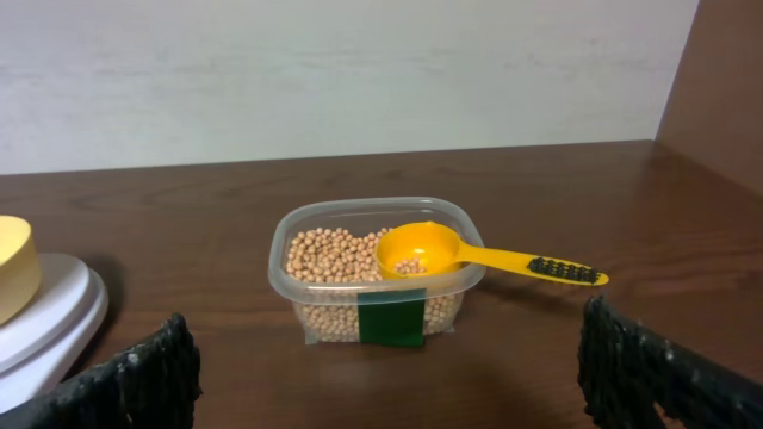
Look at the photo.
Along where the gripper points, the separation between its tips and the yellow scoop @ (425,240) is 20.0 cm.
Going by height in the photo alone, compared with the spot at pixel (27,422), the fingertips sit higher.
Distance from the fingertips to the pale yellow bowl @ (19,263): 30.4 cm.
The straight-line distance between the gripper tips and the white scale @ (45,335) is 29.0 cm.
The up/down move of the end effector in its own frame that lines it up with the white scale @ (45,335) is 11.6 cm down.
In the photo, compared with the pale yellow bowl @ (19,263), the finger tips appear lower.
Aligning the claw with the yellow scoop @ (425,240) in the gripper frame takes 3.6 cm right and 7.7 cm down.
